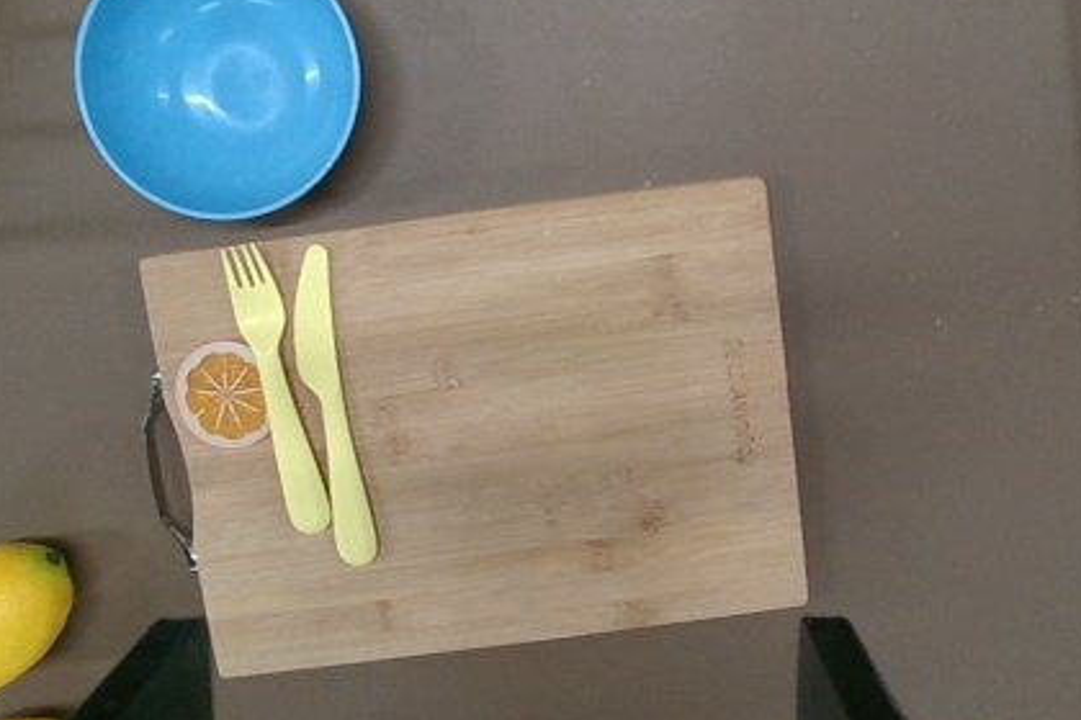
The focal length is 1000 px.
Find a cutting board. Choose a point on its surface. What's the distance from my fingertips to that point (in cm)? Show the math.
Where the fingertips would meet: pixel (506, 639), depth: about 16.4 cm
Cutting board: pixel (536, 407), depth: about 53.0 cm
Ahead = object depth - fingertip depth = 53.0 - 16.4 = 36.6 cm
Right of the fingertips: about -0.7 cm
Down from the fingertips: about 1.5 cm
Total distance = sqrt(ahead^2 + right^2 + down^2) = sqrt(36.6^2 + (-0.7)^2 + 1.5^2) = 36.6 cm
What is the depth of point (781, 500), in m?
0.537
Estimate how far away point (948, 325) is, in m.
0.539
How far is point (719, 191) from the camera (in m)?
0.517
